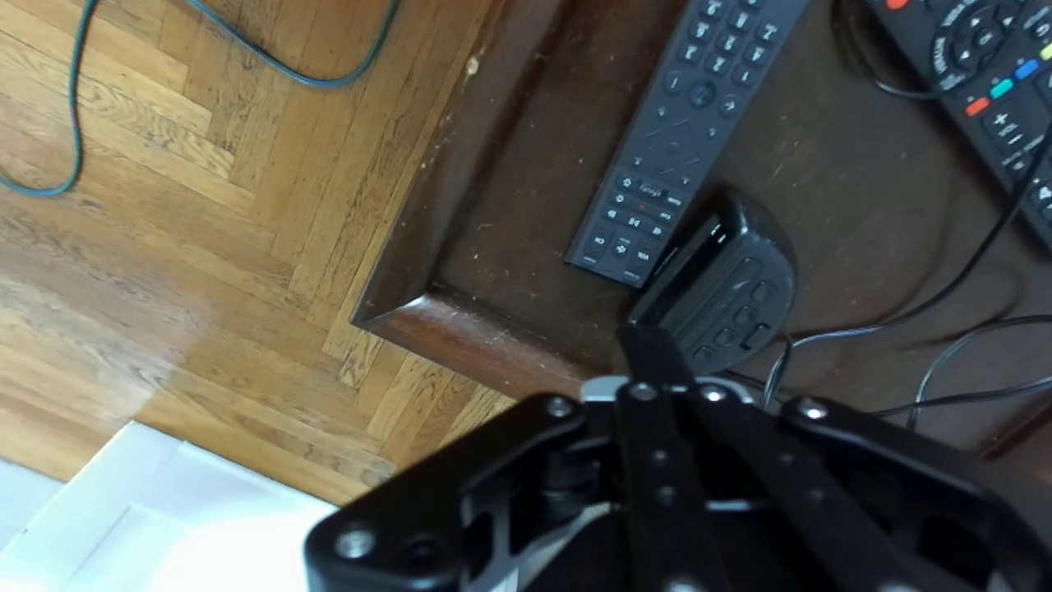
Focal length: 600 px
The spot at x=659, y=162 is 0.8 inches above the tabletop.
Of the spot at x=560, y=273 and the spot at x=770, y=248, the spot at x=770, y=248 is higher.
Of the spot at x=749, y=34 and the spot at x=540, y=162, the spot at x=540, y=162 is lower.
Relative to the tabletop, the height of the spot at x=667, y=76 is 0.9 inches.
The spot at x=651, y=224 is 0.8 inches above the tabletop.
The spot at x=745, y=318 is 1.7 inches above the tabletop.
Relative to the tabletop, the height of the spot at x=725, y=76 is 0.9 inches.
